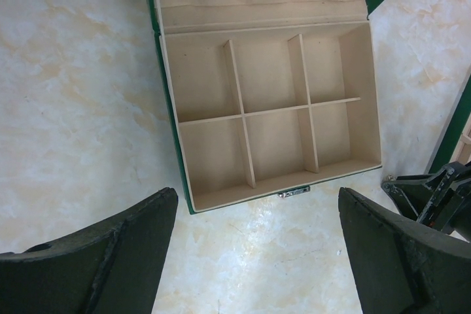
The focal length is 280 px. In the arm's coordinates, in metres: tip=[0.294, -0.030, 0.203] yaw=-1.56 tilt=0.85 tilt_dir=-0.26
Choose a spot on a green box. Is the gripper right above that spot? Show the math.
Green box: at (173, 116)
Going straight down, the gripper lands at: (210, 165)
Gap right in the picture ≈ -0.040 m
Gap up in the picture ≈ 0.050 m
Picture right, in the arm's axes = (cos(yaw), sin(yaw)) = (cos(-1.56), sin(-1.56)) = (0.011, -1.000)
Picture up, in the arm's axes = (-sin(yaw), cos(yaw)) = (1.000, 0.011)
Move = gap right * picture right + gap up * picture up = -0.040 * (0.011, -1.000) + 0.050 * (1.000, 0.011) = (0.050, 0.041) m
New position = tip + move = (0.294, -0.030) + (0.050, 0.041) = (0.344, 0.011) m
Length of the move = sqrt(0.050^2 + 0.041^2) = 0.065 m
Lined up (within 0.02 m)? 0.065 >= 0.02, so no
